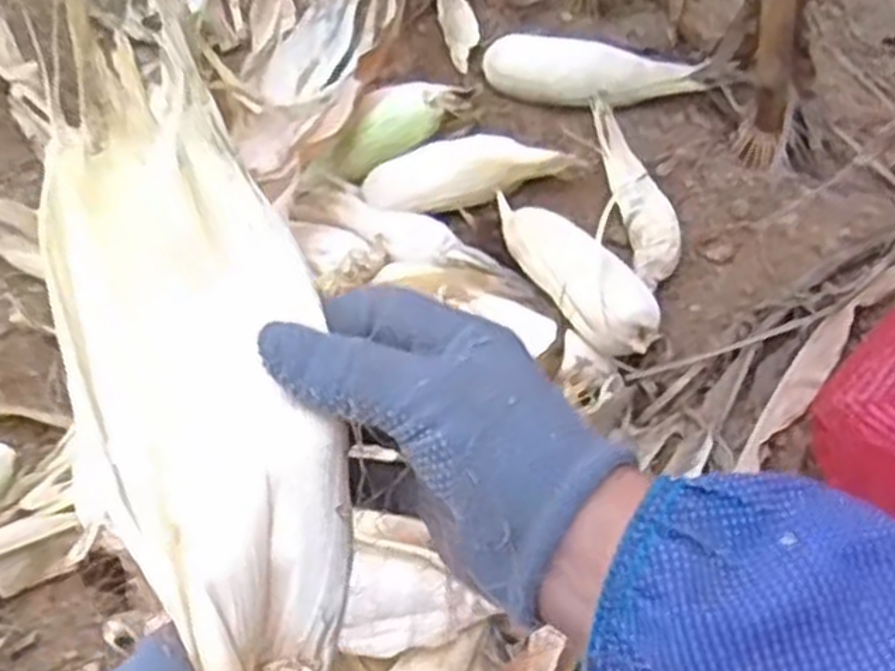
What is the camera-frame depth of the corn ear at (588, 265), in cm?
88.6
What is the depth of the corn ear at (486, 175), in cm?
100.5
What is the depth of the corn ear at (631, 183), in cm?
94.2
